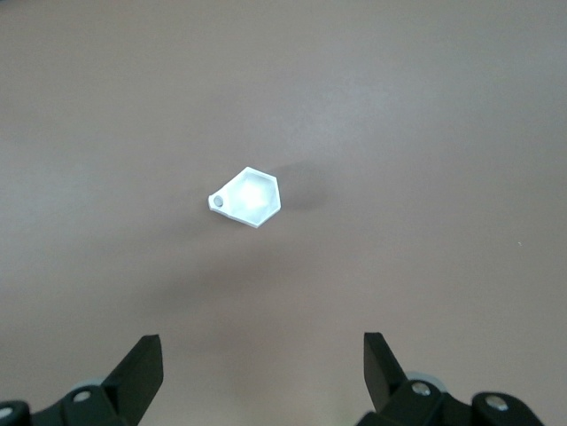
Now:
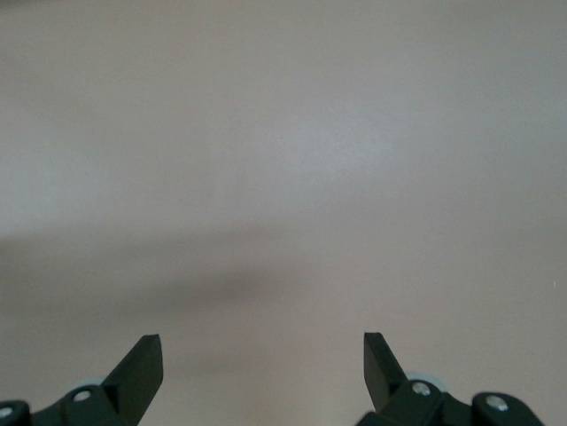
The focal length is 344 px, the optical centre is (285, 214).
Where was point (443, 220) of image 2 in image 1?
[403, 198]
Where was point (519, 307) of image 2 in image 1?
[487, 275]
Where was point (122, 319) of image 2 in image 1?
[108, 325]
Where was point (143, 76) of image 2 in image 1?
[94, 91]
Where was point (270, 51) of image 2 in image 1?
[213, 51]
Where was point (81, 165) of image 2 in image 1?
[48, 184]
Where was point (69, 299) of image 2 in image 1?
[56, 311]
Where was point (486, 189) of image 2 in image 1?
[443, 163]
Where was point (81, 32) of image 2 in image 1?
[27, 53]
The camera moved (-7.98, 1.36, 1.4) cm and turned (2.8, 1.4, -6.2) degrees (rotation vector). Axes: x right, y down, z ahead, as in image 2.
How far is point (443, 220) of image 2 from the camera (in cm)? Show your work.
Same point in image 1: (403, 198)
Lens distortion: small
With the camera's turn undone = (403, 198) rotated by (-2.8, -1.4, 6.2) degrees = (394, 227)
Disparity in x = 394 - 443 = -49 px
Pixels from centre = 394 - 285 = 109 px
Depth = (focal length * move right - pixels from centre * move ahead) / disparity = (344 * (-7.98) - 109 * 1.4) / (-49) = (-2745.12 - 152.6) / (-49) = -2897.72 / (-49) = 59.1 cm
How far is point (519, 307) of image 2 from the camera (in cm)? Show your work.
Same point in image 1: (487, 275)
Lens distortion: small
With the camera's turn undone = (487, 275) rotated by (-2.8, -1.4, 6.2) degrees = (469, 313)
Disparity in x = 469 - 519 = -50 px
Pixels from centre = 469 - 285 = 184 px
Depth = (focal length * move right - pixels from centre * move ahead) / disparity = (344 * (-7.98) - 184 * 1.4) / (-50) = (-2745.12 - 257.6) / (-50) = -3002.72 / (-50) = 60.1 cm
